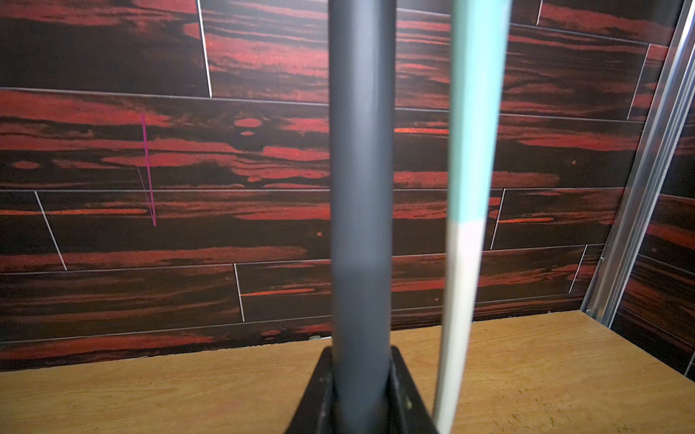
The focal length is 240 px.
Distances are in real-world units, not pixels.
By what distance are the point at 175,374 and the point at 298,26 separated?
0.49 metres

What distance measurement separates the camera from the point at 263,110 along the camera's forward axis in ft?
1.06

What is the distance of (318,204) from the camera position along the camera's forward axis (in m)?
0.37

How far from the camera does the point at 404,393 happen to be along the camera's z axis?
0.228 ft

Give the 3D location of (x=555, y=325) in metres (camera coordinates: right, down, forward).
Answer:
(0.392, 0.196, 0.480)

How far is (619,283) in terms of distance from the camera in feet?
1.58

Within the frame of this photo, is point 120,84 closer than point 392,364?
No

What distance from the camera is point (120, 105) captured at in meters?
0.30

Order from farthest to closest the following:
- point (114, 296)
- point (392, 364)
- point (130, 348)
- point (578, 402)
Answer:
point (130, 348) → point (114, 296) → point (578, 402) → point (392, 364)

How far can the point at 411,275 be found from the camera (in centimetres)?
43.8

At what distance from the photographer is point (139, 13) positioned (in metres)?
0.28

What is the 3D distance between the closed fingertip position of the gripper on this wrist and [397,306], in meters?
0.38

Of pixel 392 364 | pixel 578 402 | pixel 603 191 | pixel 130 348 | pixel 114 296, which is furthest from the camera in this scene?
pixel 603 191

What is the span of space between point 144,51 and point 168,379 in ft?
1.35

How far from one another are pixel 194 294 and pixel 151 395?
0.13 m

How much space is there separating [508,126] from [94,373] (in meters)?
0.72

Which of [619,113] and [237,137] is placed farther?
[619,113]

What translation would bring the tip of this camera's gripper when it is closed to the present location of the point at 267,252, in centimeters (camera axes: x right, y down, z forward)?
(-13.9, -0.2, 28.8)

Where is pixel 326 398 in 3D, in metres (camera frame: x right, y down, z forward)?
(-0.009, 0.048, 0.070)

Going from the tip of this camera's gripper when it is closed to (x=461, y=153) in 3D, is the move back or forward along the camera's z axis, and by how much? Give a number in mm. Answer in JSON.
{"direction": "back", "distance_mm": 50}

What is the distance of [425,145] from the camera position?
1.215 ft

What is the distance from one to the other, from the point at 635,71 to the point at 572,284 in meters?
0.37

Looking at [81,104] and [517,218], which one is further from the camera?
[517,218]

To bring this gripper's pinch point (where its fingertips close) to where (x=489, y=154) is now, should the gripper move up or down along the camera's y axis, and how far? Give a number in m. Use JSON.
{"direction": "up", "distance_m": 0.062}

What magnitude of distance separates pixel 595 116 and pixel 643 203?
0.624 feet

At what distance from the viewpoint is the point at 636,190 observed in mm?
450

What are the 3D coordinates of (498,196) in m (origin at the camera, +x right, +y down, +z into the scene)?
(0.242, -0.038, 0.416)
